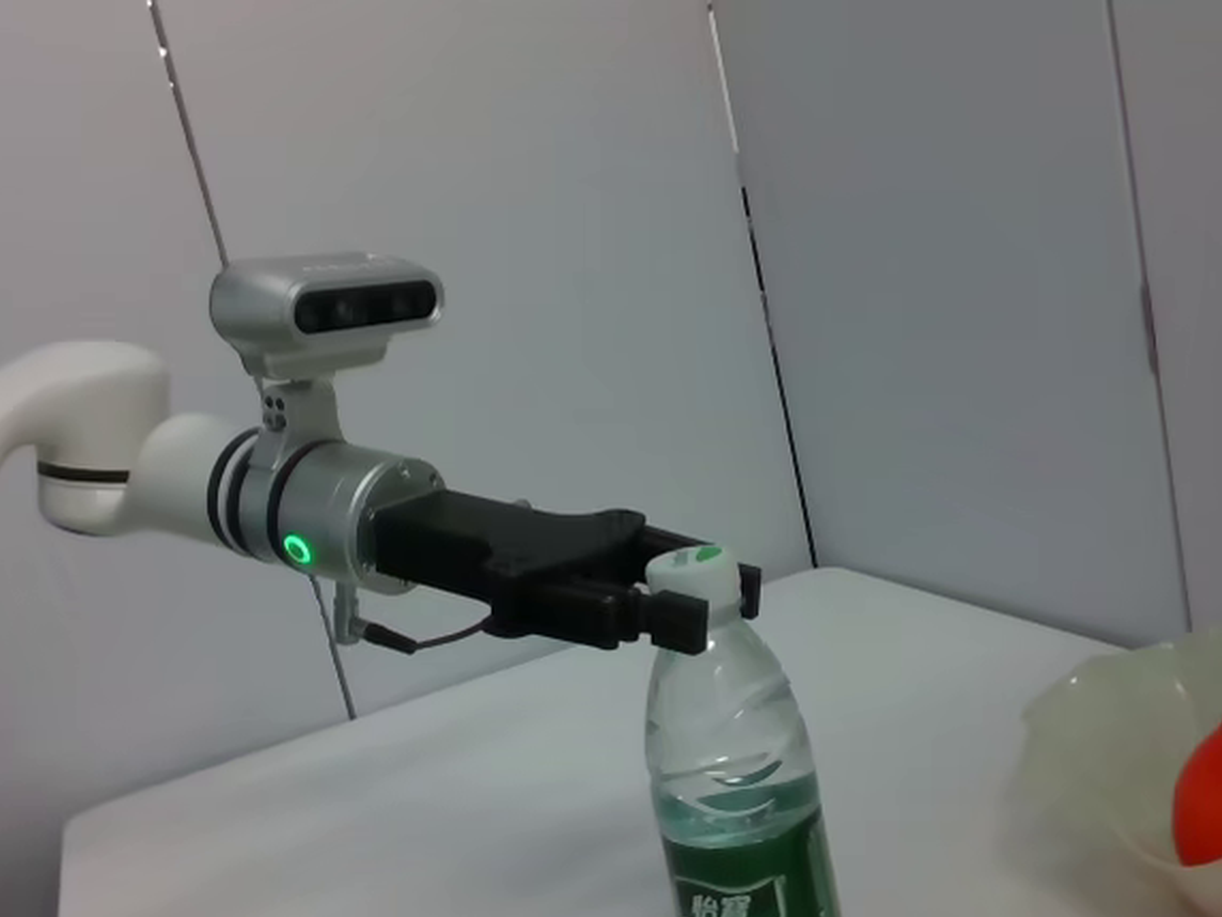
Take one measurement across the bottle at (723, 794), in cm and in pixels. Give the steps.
Actual span ~ 5.7 cm
Endpoints: (657, 806), (814, 778)
Span in pixels = sqrt((814 - 657)**2 + (806 - 778)**2) = 159 px
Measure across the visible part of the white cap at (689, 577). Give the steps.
Actual span ~ 3.2 cm
Endpoints: (648, 577), (740, 577)
Span in pixels = 740 - 648 = 92 px
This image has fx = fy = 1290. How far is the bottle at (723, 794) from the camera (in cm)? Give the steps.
Depth = focal length * actual span / span in pixels = 1290 * 5.7 / 159 = 46.2 cm
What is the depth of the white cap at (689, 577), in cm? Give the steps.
Depth = focal length * actual span / span in pixels = 1290 * 3.2 / 92 = 44.9 cm
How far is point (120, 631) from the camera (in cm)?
86.9
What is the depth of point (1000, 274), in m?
0.786
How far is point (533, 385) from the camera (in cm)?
97.2
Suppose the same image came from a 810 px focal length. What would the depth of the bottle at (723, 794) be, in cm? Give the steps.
Depth = focal length * actual span / span in pixels = 810 * 5.7 / 159 = 29.0 cm
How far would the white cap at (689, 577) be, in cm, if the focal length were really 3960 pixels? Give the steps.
Depth = focal length * actual span / span in pixels = 3960 * 3.2 / 92 = 137.7 cm
